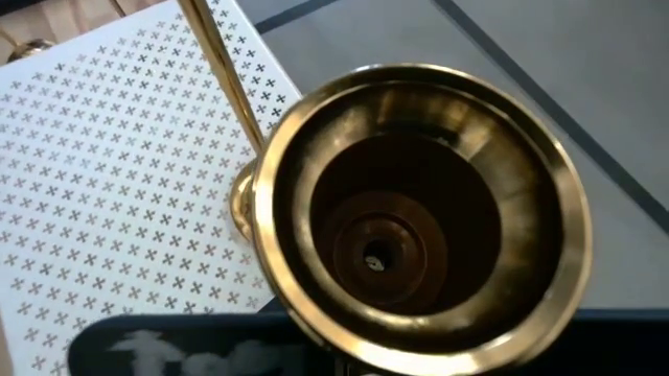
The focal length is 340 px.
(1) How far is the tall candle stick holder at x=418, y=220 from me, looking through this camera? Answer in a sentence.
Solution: From where the picture was taken, the tall candle stick holder at x=418, y=220 is about 4.0 inches away.
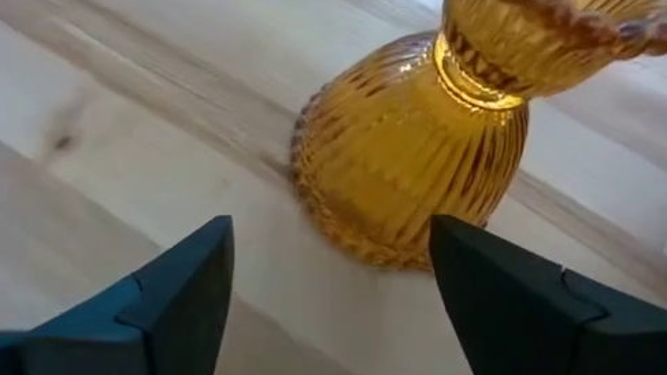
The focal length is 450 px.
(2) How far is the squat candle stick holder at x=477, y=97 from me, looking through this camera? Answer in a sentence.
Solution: From where the picture was taken, the squat candle stick holder at x=477, y=97 is about 3.9 inches away.
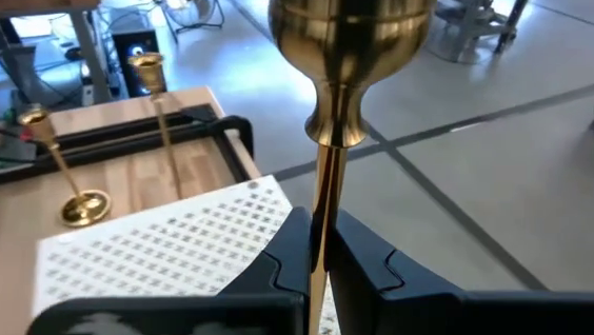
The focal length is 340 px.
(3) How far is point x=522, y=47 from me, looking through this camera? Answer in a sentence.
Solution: From where the picture was taken, point x=522, y=47 is about 126.1 inches away.
